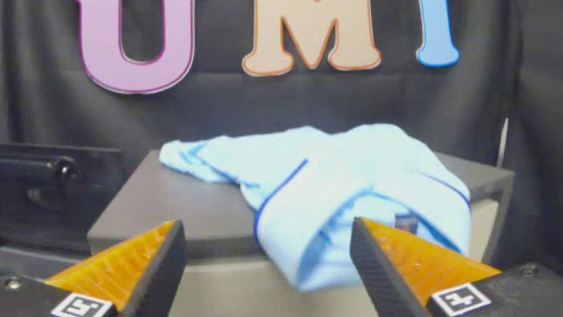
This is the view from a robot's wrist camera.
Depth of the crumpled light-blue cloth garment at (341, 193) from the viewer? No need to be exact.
223 mm

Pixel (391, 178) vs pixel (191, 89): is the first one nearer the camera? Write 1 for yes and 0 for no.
1

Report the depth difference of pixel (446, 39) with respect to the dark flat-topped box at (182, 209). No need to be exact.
490 mm

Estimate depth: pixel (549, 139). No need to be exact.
811 mm

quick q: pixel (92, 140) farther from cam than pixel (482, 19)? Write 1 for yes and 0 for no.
0

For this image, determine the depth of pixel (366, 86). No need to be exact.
734 mm

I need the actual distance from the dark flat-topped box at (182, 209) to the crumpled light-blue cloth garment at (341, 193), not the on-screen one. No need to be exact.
125 mm

